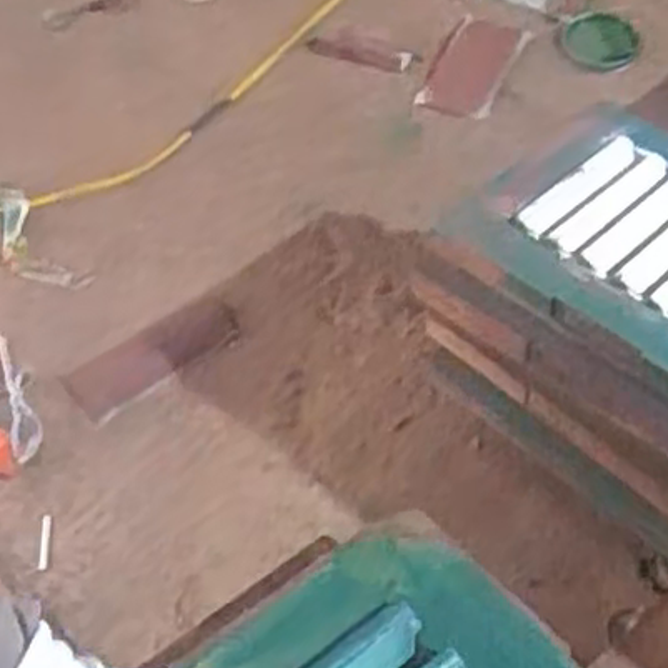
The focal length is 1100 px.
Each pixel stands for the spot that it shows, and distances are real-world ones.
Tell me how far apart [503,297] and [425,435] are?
0.267 m

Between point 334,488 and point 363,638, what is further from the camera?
point 334,488

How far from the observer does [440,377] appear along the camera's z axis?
4.103ft

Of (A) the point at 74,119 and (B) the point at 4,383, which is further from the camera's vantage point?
(A) the point at 74,119

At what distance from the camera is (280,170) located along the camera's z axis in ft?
4.955

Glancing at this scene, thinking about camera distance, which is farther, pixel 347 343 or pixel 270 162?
pixel 270 162

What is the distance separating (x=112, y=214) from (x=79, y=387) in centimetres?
28.2

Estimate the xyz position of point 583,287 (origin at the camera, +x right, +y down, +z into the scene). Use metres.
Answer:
(0.231, -0.043, 1.008)

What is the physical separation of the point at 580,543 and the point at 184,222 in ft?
2.190

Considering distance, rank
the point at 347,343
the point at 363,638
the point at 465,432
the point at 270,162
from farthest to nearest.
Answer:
the point at 270,162
the point at 347,343
the point at 465,432
the point at 363,638

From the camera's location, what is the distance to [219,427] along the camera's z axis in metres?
1.277

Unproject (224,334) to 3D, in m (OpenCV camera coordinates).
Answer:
(-0.132, 0.002, 1.353)

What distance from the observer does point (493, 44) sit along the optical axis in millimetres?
1687

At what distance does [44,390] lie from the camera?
131.5cm

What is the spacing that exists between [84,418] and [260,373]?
0.690 ft

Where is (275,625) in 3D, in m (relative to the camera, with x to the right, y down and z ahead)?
(-0.034, 0.168, 0.622)

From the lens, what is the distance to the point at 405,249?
1435mm

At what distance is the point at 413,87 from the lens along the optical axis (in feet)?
5.455

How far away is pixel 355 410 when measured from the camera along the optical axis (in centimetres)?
128.6

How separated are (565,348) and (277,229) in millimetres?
550

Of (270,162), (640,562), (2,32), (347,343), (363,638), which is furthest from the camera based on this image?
(2,32)

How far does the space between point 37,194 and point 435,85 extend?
0.586 m

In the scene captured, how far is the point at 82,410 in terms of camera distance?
1.308 m
